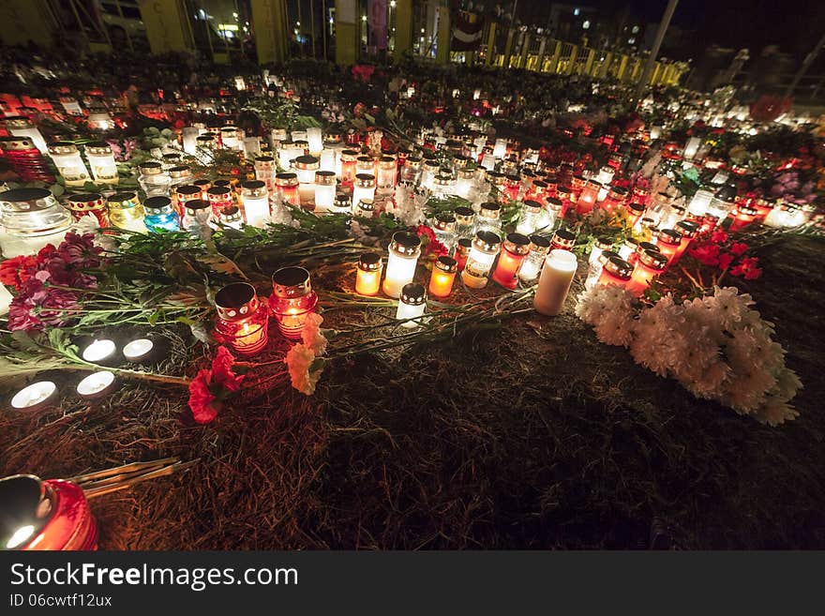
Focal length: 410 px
Q: Can you estimate how far the red glass lantern at [241, 319] is from the point at [731, 353]?
(A) 1.245 m (B) 0.830 m (C) 0.553 m (D) 0.369 m
A: B
Q: what depth is the point at [731, 353] at
(A) 0.717 m (B) 0.404 m
A: A
Q: What's the camera's distance to the red glass lantern at [241, 319]?
(A) 0.636 m (B) 0.994 m
A: A
Q: How far does the camera sit from the glass candle jar at [292, 300]?
(A) 0.451 m (B) 0.701 m
A: B
Q: How much distance separates the camera from the point at [605, 472]?
(A) 1.220 m (B) 0.646 m
A: B
Q: Guess how far the point at [641, 527] is from the lens.
(A) 2.288 m (B) 1.166 m (C) 0.594 m (D) 0.303 m
A: C
Q: What's the camera depth reading for the point at [229, 419]?
(A) 0.636 m (B) 1.055 m
A: A
